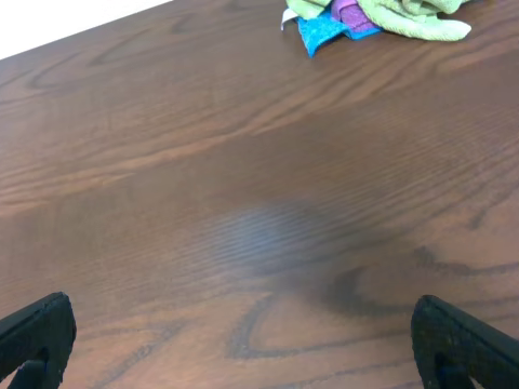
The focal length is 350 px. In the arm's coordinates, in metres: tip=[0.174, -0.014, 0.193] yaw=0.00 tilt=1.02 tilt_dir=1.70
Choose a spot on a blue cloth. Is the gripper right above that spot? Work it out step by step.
Blue cloth: at (319, 28)
Where the gripper would land: (296, 385)
Error right in the picture ~ 0.065 m
Error up in the picture ~ 0.398 m
Picture right, in the arm's axes = (cos(yaw), sin(yaw)) = (cos(0.00), sin(0.00)) = (1.000, 0.000)
Picture up, in the arm's axes = (-sin(yaw), cos(yaw)) = (0.000, 1.000)
Move = error right * picture right + error up * picture up = 0.065 * (1.000, 0.000) + 0.398 * (0.000, 1.000) = (0.065, 0.398) m
New position = tip + move = (0.174, -0.014) + (0.065, 0.398) = (0.239, 0.384) m
Distance to move = sqrt(0.065**2 + 0.398**2) = 0.403 m
Lined up (within 0.02 m)? 0.403 >= 0.02, so no
